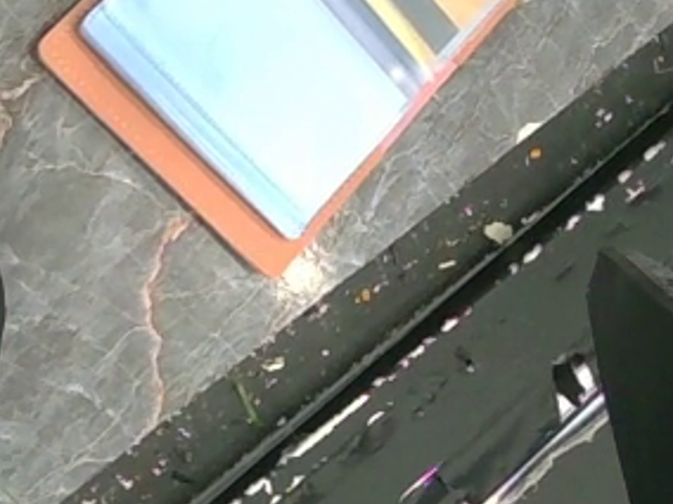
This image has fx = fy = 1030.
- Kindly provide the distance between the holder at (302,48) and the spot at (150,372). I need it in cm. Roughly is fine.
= 11
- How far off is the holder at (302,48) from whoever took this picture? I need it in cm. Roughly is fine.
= 32
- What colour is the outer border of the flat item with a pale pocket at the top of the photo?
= Orange-brown
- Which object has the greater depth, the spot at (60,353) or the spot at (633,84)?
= spot at (633,84)
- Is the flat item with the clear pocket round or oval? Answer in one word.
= Rectangular
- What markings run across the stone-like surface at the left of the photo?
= It has thin, irregular veins, including a winding pinkish-brown one.
